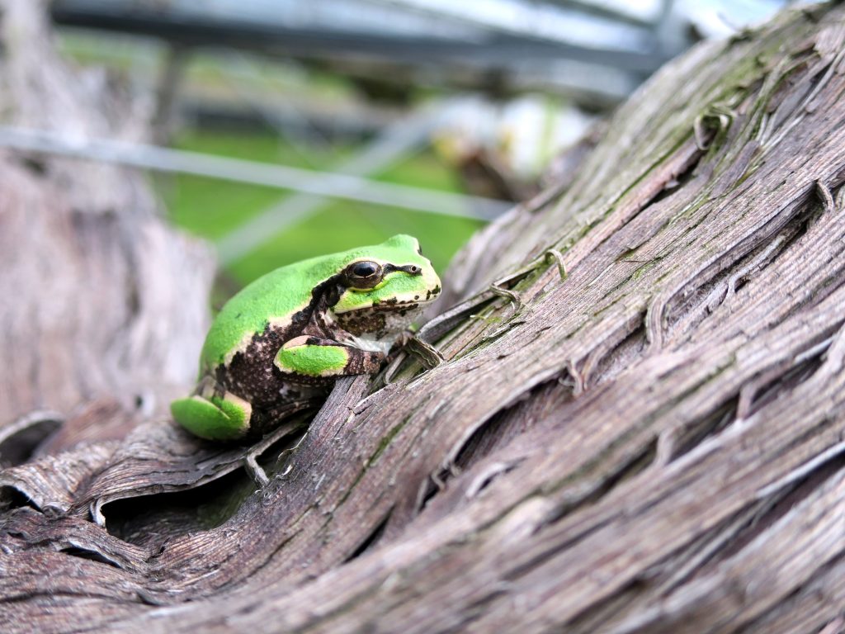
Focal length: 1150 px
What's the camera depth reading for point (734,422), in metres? 0.09 m.
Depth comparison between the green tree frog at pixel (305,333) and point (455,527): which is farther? The green tree frog at pixel (305,333).
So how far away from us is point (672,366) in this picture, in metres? 0.10 m.
